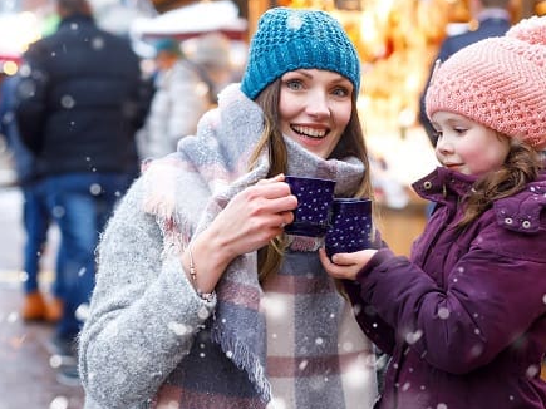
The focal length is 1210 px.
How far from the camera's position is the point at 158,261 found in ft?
7.23

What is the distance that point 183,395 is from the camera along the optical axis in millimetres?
2124

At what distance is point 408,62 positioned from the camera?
8.64 metres

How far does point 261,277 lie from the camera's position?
2254mm

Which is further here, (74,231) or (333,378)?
(74,231)

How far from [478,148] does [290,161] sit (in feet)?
1.16

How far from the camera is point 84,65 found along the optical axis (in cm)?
650

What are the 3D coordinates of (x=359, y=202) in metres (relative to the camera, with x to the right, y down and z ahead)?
(0.15, 0.00, 2.13)

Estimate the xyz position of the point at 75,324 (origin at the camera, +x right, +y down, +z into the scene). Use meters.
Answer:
(-1.15, 0.70, 7.05)

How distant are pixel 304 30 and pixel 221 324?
1.91 ft

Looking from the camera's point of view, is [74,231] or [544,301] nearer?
[544,301]

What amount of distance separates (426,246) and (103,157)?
4421 millimetres

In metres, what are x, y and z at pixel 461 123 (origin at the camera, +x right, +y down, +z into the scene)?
(0.35, -0.15, 2.29)

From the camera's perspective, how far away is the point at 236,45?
20.6m

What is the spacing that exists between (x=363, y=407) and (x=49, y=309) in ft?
20.6

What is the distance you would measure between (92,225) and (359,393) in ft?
14.5

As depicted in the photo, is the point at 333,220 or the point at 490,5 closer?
the point at 333,220

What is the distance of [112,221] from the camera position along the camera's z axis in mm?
2317

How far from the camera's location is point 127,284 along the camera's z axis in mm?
2192

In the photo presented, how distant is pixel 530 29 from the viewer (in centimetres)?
236

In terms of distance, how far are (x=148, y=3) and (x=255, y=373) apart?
66.2 ft
